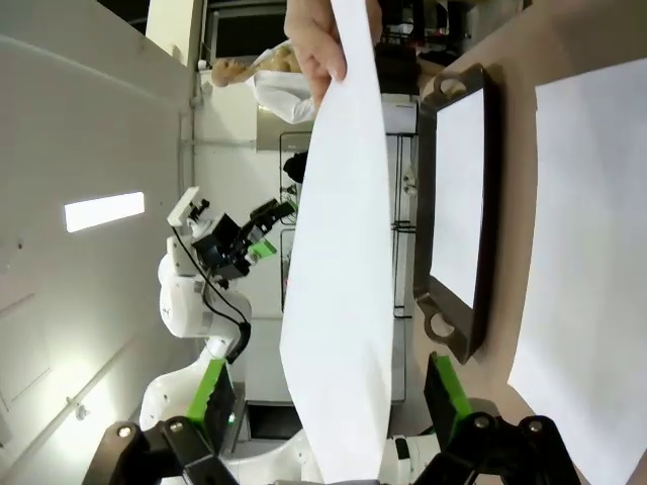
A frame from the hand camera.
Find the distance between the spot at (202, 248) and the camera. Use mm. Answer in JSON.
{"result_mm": 571}
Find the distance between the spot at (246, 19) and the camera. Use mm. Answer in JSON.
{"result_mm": 4119}
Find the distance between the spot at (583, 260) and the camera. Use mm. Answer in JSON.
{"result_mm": 252}
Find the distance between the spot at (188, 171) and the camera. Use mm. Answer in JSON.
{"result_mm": 4160}
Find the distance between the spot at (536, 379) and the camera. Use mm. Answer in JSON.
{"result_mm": 312}
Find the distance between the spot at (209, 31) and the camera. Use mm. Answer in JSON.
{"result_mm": 4134}
